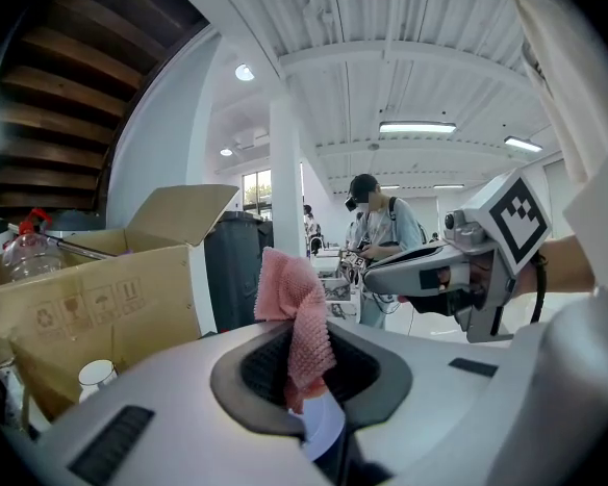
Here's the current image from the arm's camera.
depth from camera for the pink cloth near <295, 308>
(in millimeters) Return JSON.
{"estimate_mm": 101}

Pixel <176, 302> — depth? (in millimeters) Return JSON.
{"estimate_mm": 317}

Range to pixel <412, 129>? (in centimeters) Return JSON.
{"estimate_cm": 161.3}

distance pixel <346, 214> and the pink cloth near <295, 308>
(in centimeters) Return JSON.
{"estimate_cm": 417.6}

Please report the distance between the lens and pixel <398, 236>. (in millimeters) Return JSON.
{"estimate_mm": 866}

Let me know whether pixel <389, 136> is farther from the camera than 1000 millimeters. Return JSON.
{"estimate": true}

